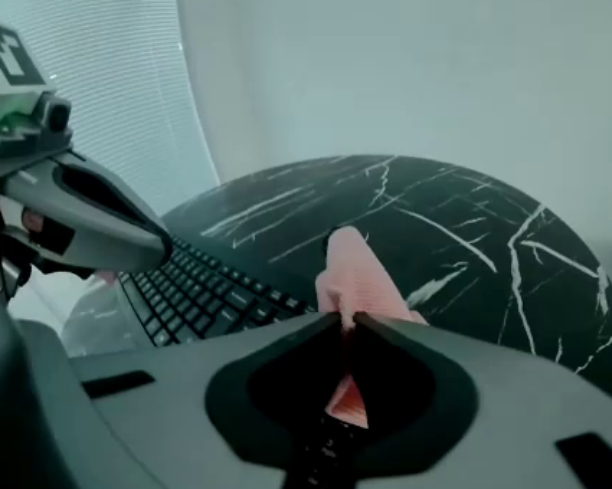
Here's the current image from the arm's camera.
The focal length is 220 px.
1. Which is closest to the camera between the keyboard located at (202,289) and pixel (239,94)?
The closer one is the keyboard located at (202,289).
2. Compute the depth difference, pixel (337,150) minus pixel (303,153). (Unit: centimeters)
-15.3 cm.
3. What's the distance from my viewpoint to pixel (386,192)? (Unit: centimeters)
Pixel (386,192) sits about 35.9 cm away.
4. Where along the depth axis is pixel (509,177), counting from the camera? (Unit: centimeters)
48.8 cm from the camera.
